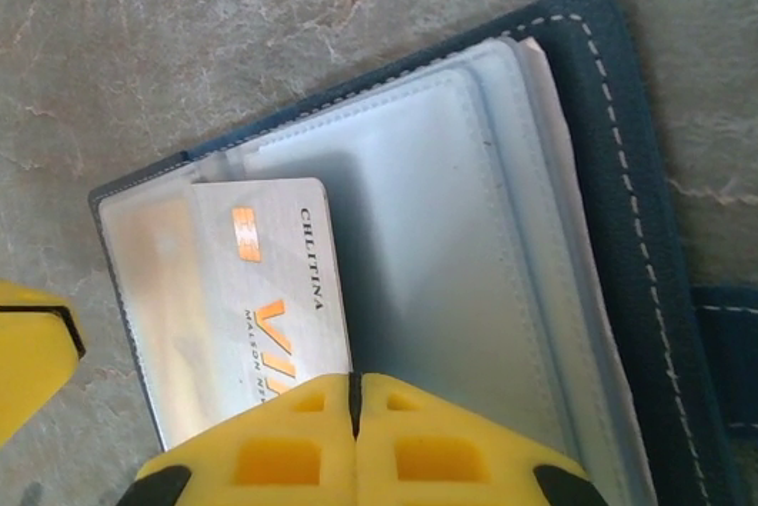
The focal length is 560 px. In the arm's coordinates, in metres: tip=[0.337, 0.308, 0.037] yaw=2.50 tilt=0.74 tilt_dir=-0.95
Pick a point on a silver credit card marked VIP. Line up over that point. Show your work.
Silver credit card marked VIP: pixel (269, 283)
Where the gripper would land: (391, 382)
Offset right in the picture ≈ -0.026 m
Offset up in the picture ≈ 0.013 m
Picture right, in the arm's axes = (cos(yaw), sin(yaw)) = (cos(2.50), sin(2.50)) = (-0.801, 0.598)
Picture up, in the arm's axes = (-sin(yaw), cos(yaw)) = (-0.598, -0.801)
Move = offset right * picture right + offset up * picture up = -0.026 * (-0.801, 0.598) + 0.013 * (-0.598, -0.801) = (0.013, -0.026) m
New position = tip + move = (0.337, 0.308) + (0.013, -0.026) = (0.350, 0.282) m
Distance to move = sqrt(0.013^2 + (-0.026)^2) = 0.029 m
Already lined up (within 0.02 m)? 0.029 >= 0.02, so no
